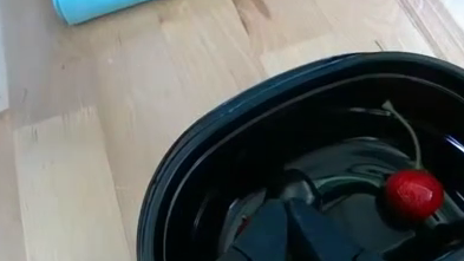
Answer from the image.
[INFO] the red berry z distance from camera: 17cm
[INFO] camera-to-tupperware distance: 15cm
